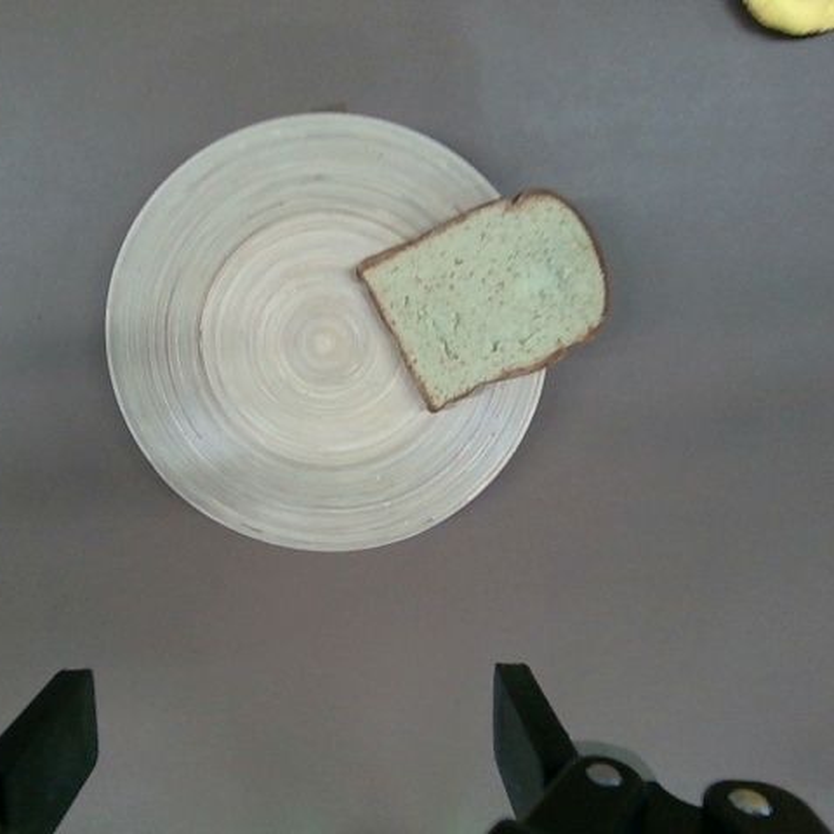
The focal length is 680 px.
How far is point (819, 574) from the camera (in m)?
0.54
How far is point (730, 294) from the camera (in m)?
0.48
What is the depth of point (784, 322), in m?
0.48
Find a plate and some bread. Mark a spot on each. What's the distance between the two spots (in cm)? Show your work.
Plate: pixel (268, 395), depth ≈ 49.5 cm
Bread: pixel (487, 296), depth ≈ 43.4 cm
Gap in the image plane ≈ 16.0 cm
Depth gap = 49.5 - 43.4 = 6.1 cm
Straight-line distance = √(gap in the image plane² + depth gap²) = √(16.0² + 6.1²) = 17.1 cm
